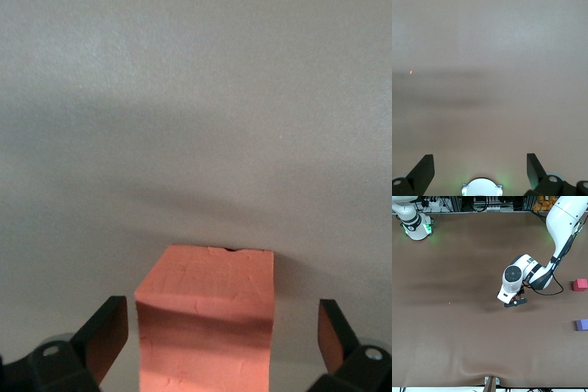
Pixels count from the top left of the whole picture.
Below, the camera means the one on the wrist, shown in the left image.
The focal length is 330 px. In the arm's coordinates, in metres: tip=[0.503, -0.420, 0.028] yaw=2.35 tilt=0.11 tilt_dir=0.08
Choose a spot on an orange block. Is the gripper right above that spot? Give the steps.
Orange block: pixel (206, 317)
Where the gripper would land: (223, 317)
Gap right in the image ≈ -0.004 m
Gap up in the image ≈ 0.016 m
Image right, in the arm's axes = (cos(yaw), sin(yaw)) = (cos(2.35), sin(2.35)) = (-0.703, 0.711)
Image up, in the arm's axes = (-sin(yaw), cos(yaw)) = (-0.711, -0.703)
Move = gap right × image right + gap up × image up = -0.004 × (-0.703, 0.711) + 0.016 × (-0.711, -0.703) = (-0.009, -0.014) m
New position = tip + move = (0.503, -0.420) + (-0.009, -0.014) = (0.494, -0.434) m
Distance to move = √((-0.009)² + (-0.014)²) = 0.017 m
Lined up (within 0.02 m)? 0.017 < 0.02, so yes
